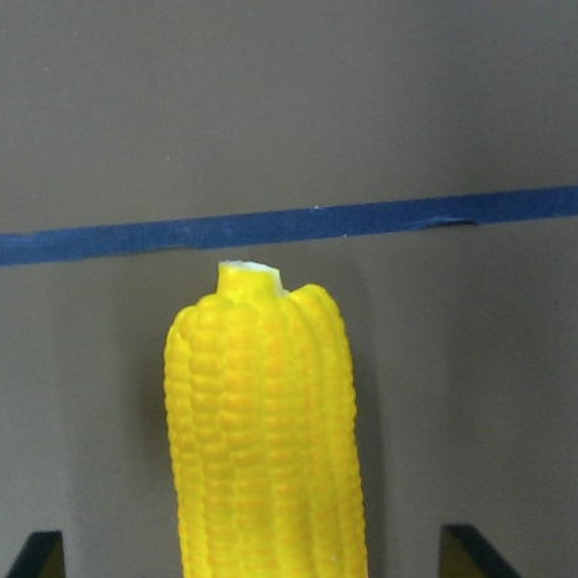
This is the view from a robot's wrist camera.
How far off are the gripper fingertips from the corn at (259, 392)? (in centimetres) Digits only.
4.2
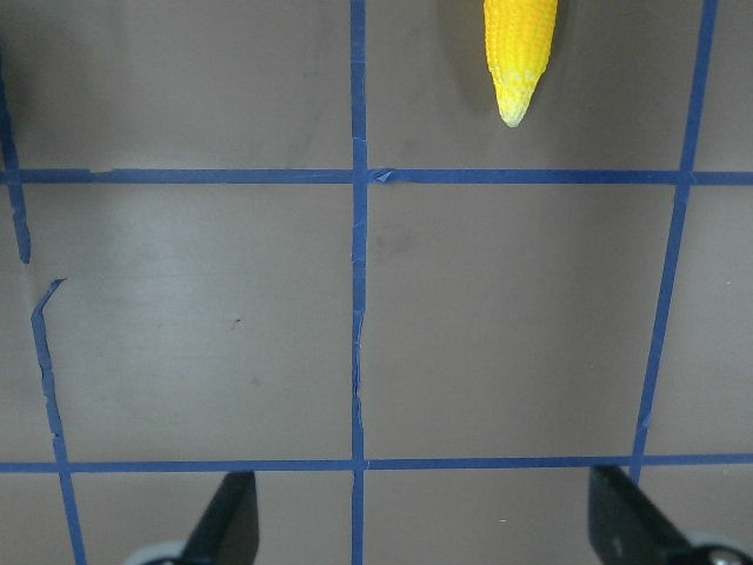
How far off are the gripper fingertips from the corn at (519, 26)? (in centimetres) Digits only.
27.7
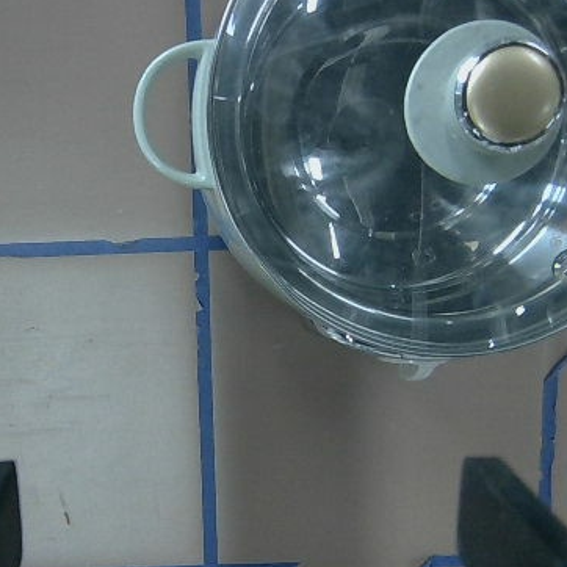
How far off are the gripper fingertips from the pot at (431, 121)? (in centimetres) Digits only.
21.1
